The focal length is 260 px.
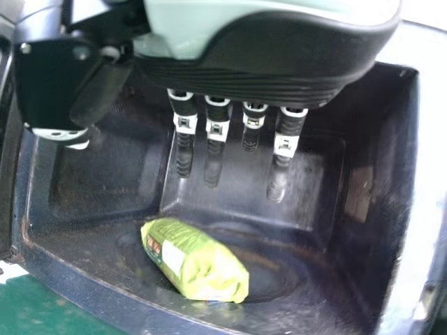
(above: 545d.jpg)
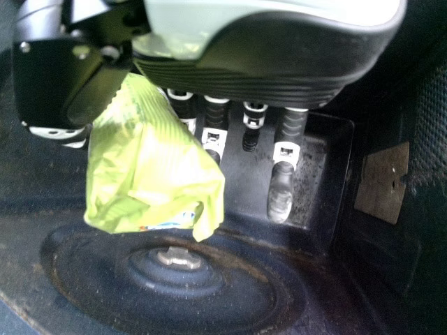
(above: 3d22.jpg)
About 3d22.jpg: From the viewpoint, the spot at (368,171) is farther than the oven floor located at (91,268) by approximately 7.4 cm.
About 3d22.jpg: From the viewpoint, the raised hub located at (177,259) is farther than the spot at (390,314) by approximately 10.2 cm.
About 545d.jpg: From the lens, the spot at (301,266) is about 30.6 cm away.
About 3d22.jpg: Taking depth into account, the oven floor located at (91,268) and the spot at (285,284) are 16.8 cm apart.
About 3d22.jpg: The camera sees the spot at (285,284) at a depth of 21.6 cm.
